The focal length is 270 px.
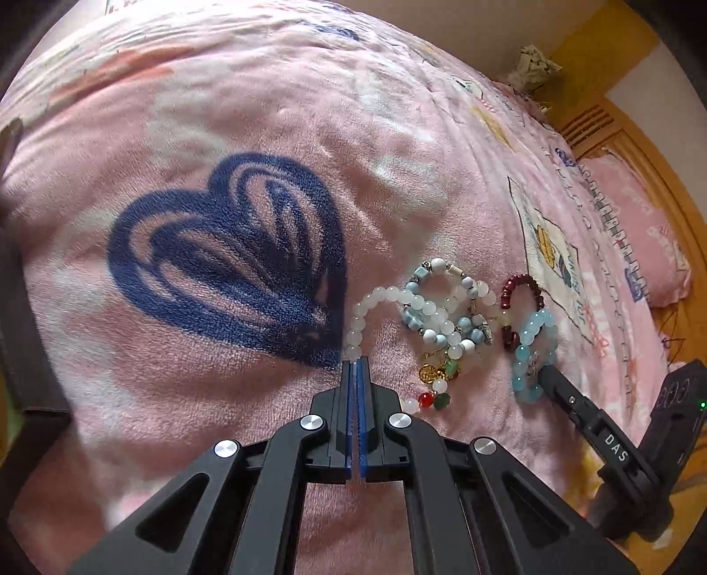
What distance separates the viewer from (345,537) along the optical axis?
0.088 meters

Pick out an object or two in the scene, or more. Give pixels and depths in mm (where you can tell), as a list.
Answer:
- pink blanket [265,111]: 147 mm
- dark red bracelet [511,285]
- white bead bracelet [359,320]

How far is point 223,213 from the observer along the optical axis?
114mm

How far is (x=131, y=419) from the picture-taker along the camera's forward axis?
0.072m

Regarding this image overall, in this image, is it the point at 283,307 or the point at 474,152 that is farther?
the point at 474,152

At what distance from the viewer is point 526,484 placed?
0.155 feet

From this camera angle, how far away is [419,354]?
0.142 metres

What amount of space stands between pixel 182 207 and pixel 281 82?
0.161 meters

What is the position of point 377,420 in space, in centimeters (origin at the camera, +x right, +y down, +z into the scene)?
(0.8, 3.7, 8.1)

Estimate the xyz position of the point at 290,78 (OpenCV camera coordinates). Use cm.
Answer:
(-5.7, -20.8, 18.1)

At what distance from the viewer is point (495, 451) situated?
0.198 feet

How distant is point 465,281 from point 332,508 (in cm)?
14.7

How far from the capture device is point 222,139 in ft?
0.413

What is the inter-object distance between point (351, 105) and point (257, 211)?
15.7 centimetres

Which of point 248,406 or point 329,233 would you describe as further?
point 329,233

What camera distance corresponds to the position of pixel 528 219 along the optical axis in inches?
10.38

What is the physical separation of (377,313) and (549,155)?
80.8 cm

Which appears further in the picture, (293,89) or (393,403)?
(293,89)
